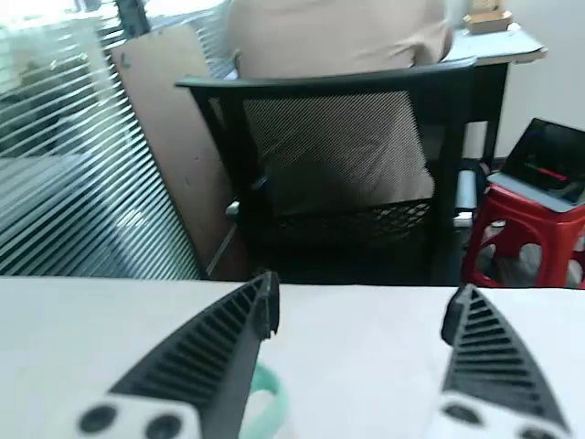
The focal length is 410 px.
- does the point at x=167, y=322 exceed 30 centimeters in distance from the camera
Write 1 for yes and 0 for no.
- 1
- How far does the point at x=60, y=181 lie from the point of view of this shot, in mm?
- 956 millimeters.
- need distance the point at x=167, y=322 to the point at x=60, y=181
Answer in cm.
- 61.2 centimeters.
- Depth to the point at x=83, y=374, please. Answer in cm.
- 48.4 centimeters.
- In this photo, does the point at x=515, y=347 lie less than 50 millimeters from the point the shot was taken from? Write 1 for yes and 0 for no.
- 0
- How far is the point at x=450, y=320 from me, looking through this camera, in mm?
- 115 millimeters.
